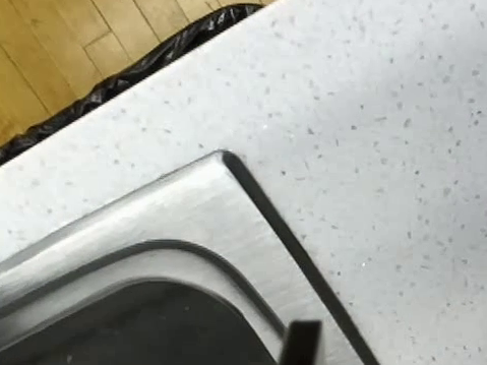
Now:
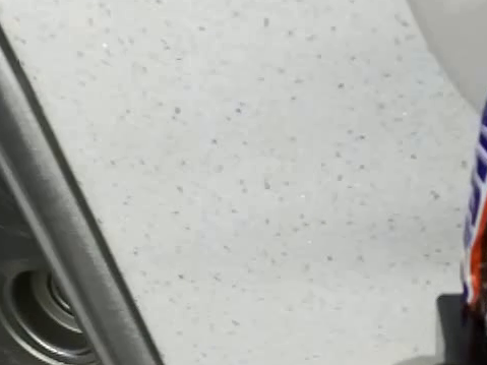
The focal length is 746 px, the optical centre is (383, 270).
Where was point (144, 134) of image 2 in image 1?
[458, 344]
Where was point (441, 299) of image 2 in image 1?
moved
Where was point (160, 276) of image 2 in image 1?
out of view
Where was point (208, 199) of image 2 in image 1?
out of view
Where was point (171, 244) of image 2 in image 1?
out of view
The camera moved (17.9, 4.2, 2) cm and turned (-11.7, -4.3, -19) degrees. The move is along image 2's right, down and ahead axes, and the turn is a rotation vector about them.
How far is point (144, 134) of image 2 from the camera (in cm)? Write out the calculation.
In image 1: (458, 344)
Lens distortion: small
Without the rotation = (458, 344) rotated by (11.7, 4.3, 19) degrees = (511, 224)
Shift in x = 511 - 144 = 367 px
Pixels from centre = 511 - 383 = 128 px
Depth = (focal length · move right - pixels from centre · move ahead) / shift = (746 · 17.9 - 128 · 2) / 367 = (13353.4 - 256) / 367 = 13097.4 / 367 = 35.7 cm
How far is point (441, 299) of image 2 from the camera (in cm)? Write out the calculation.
In image 1: it moved, so can't triangulate
Depth by eye ≈ 17.6 cm
